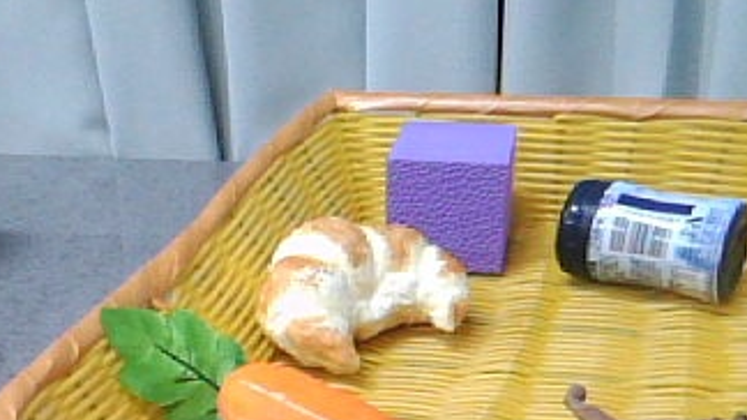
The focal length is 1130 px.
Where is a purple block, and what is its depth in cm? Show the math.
Position in the image: (448, 181)
Edge pixels: (389, 192), (513, 199)
Apparent span = √((513 - 389)² + (199 - 192)²) = 124 px
Real span ≈ 6.1 cm
Distance = focal length · real span / apparent span = 1130 · 6.1 / 124 = 55.6 cm
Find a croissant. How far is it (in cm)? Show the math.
Position in the image: (346, 280)
Edge pixels: (263, 286), (464, 310)
Apparent span = √((464 - 263)² + (310 - 286)²) = 202 px
Real span ≈ 9.4 cm
Distance = focal length · real span / apparent span = 1130 · 9.4 / 202 = 52.6 cm
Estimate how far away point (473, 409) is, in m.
0.481
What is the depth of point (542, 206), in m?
0.628
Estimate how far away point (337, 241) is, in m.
0.517
